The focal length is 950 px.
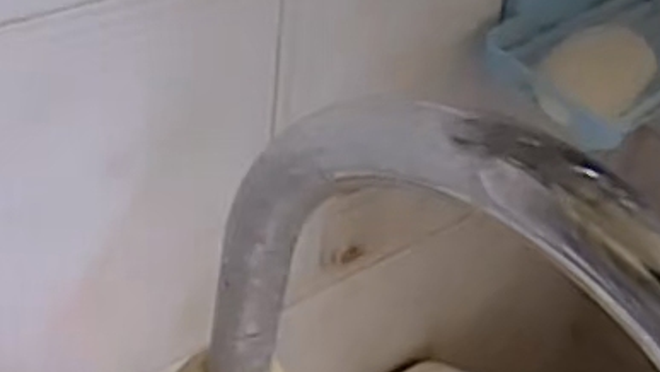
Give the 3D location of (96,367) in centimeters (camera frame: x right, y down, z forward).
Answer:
(-10.6, 8.3, 42.6)

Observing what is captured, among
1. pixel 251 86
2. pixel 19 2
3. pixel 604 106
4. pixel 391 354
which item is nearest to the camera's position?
pixel 19 2

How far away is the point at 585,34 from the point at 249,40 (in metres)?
0.197

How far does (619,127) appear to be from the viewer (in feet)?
1.468

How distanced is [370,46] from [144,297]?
0.152 metres

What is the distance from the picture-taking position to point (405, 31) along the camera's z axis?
0.443m

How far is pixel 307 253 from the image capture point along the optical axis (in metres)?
0.494

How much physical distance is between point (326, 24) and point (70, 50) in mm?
120

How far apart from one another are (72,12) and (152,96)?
0.052m

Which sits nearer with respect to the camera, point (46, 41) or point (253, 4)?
point (46, 41)

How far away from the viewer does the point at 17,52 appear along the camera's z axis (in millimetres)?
312

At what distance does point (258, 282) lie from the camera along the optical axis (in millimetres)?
286

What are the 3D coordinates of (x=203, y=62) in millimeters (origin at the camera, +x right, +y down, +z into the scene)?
(-49, -48, 371)

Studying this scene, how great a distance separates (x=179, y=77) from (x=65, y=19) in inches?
2.35

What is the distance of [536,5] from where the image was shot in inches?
19.43

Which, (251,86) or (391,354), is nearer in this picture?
(251,86)

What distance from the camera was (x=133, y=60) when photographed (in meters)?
0.342

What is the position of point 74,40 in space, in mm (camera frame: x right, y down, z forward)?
(-88, -50, 322)

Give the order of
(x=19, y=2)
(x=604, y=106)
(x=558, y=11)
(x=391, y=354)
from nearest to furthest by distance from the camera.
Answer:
(x=19, y=2) → (x=604, y=106) → (x=558, y=11) → (x=391, y=354)

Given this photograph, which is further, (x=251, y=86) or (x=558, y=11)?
(x=558, y=11)

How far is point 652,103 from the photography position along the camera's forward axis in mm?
460

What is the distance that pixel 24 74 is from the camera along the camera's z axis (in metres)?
0.317
